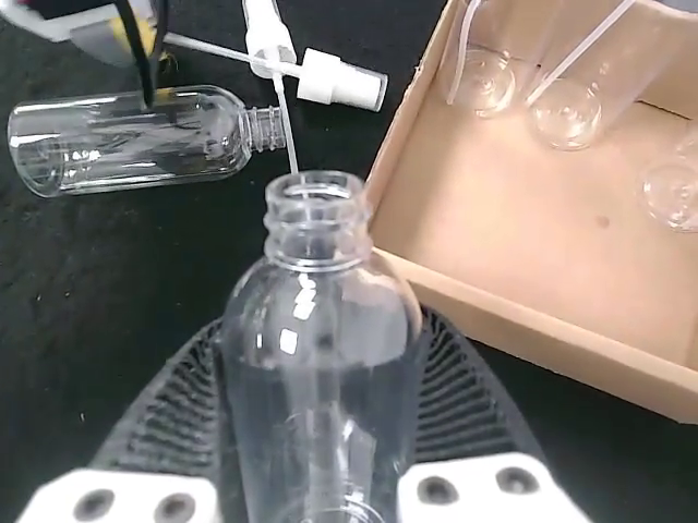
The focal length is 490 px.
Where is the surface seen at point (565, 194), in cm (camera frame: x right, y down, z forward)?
(10.4, -2.9, 23.2)

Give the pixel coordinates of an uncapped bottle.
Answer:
[316, 274]

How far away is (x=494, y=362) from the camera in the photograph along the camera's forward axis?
0.697 feet

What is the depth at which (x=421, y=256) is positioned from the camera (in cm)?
22.4

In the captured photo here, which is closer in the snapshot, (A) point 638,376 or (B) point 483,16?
(A) point 638,376

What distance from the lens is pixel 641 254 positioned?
0.733 feet

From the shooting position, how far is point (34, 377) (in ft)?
0.70

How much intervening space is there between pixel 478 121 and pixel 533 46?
0.140ft

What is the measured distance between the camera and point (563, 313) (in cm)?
21.6

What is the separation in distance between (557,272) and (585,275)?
0.039 ft

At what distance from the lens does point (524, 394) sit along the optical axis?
0.686 ft

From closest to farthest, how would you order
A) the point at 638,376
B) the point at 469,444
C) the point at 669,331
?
the point at 469,444 → the point at 638,376 → the point at 669,331

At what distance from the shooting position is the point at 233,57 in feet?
0.84

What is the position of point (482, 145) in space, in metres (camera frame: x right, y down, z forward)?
(0.067, -0.054, 0.240)

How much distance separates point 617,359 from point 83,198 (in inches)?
9.05

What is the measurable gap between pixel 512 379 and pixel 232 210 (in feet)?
0.48

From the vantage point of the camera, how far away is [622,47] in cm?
22.1
